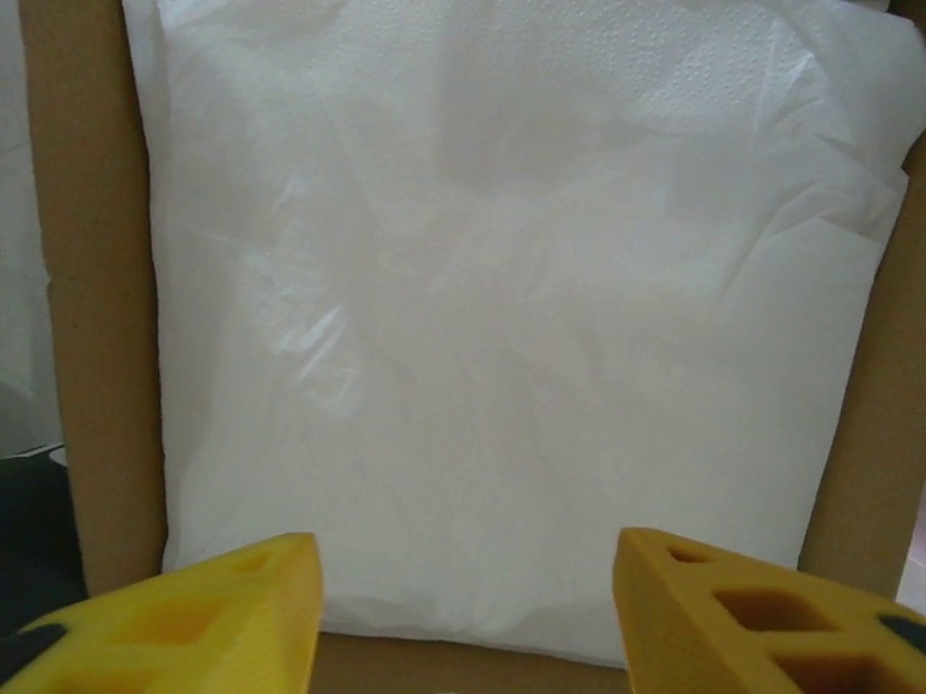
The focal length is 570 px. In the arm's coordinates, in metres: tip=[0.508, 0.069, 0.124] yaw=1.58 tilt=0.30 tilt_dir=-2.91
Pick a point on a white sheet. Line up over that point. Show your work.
White sheet: at (515, 268)
Spot straight below the gripper: (481, 425)
Gap right in the image ≈ 0.009 m
Gap up in the image ≈ 0.046 m
Image right, in the arm's axes = (cos(yaw), sin(yaw)) = (cos(1.58), sin(1.58)) = (-0.009, 1.000)
Image up, in the arm's axes = (-sin(yaw), cos(yaw)) = (-1.000, -0.009)
Move = gap right × image right + gap up × image up = 0.009 × (-0.009, 1.000) + 0.046 × (-1.000, -0.009) = (-0.046, 0.009) m
Target = tip + move = (0.508, 0.069) + (-0.046, 0.009) = (0.462, 0.078) m
Distance to move = √((-0.046)² + 0.009²) = 0.047 m
Lined up before the move (within 0.02 m)? 0.047 ≥ 0.02, so no
